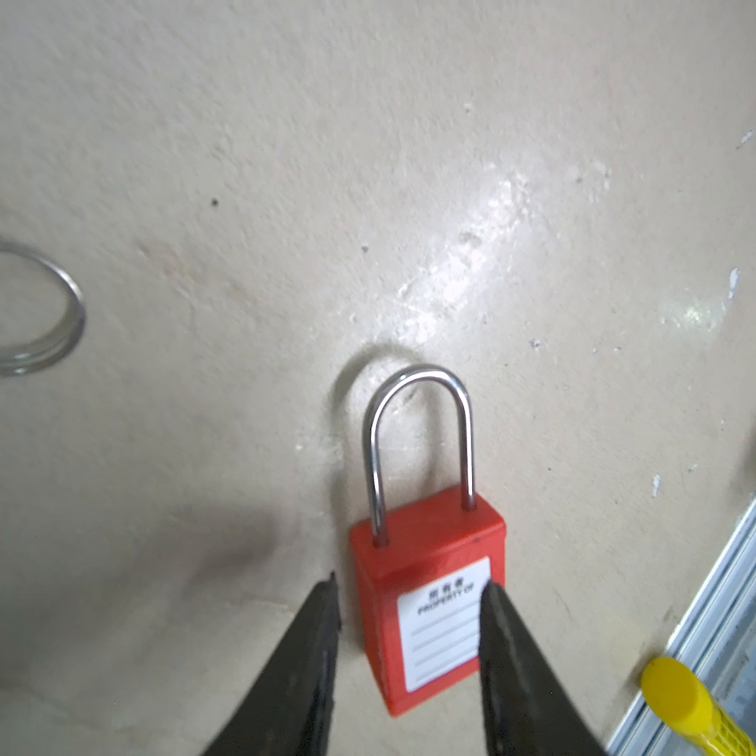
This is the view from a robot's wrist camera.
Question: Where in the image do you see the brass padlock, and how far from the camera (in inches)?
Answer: I can't find the brass padlock in this picture.

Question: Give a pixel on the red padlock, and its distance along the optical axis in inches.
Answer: (x=429, y=588), 4 inches

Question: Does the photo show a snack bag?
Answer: No

